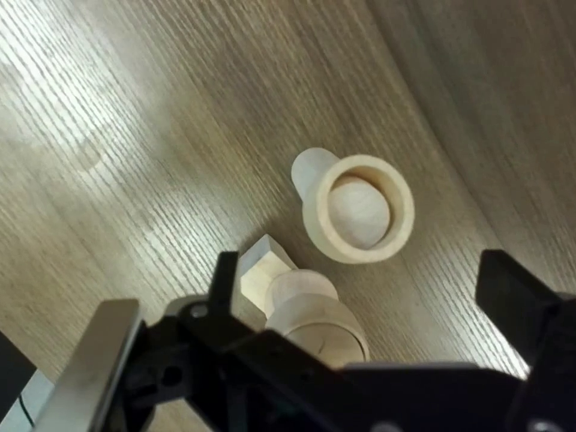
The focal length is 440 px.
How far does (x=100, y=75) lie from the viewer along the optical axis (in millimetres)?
234

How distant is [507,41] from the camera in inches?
9.77

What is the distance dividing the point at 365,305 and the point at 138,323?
0.206 meters

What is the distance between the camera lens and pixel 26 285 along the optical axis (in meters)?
0.265

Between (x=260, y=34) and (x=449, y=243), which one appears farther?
(x=449, y=243)

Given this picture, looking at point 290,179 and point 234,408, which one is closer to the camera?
point 234,408

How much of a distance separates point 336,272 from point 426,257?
59mm

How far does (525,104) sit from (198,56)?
19.1 centimetres

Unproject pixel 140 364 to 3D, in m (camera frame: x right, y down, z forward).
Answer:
(-0.034, 0.034, 0.101)

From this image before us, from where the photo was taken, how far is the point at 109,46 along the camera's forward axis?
0.230 metres

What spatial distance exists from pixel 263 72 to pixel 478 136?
0.133 metres

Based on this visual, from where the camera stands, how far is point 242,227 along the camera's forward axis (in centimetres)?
26.7

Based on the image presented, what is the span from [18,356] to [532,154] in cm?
53.6

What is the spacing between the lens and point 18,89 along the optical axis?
23.2cm

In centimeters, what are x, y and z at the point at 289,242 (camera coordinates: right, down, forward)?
(0.1, 1.7, 27.3)

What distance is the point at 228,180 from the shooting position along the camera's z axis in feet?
0.844

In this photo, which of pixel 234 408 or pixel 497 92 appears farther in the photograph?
pixel 497 92

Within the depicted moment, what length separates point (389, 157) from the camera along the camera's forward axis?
0.262 meters

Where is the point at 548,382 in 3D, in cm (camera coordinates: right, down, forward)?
(4.7, 3.0, 7.9)

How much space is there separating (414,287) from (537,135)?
120 mm

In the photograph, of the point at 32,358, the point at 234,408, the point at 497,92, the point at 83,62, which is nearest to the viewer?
the point at 234,408

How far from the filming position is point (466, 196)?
27.5 centimetres

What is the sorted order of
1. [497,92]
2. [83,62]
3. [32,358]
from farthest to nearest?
[32,358] → [497,92] → [83,62]
